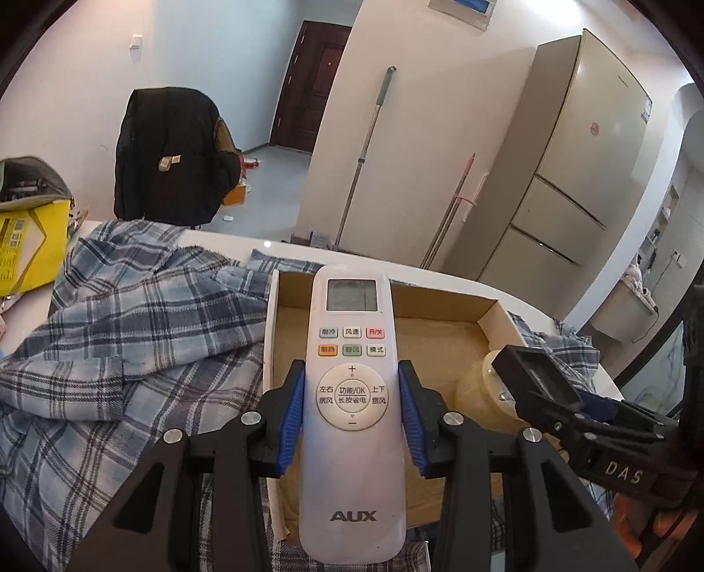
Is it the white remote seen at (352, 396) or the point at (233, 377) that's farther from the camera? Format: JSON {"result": "point at (233, 377)"}
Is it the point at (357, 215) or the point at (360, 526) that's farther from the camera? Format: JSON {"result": "point at (357, 215)"}
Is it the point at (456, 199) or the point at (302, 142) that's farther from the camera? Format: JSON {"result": "point at (302, 142)"}
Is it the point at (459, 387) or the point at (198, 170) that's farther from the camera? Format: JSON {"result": "point at (198, 170)"}
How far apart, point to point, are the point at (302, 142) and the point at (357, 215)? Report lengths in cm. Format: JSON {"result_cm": 282.0}
